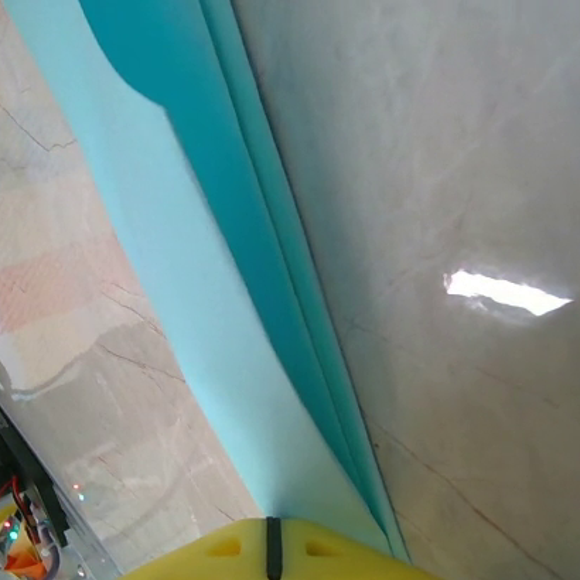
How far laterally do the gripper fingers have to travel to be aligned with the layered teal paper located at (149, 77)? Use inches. Best guess: 0.6in to the left.
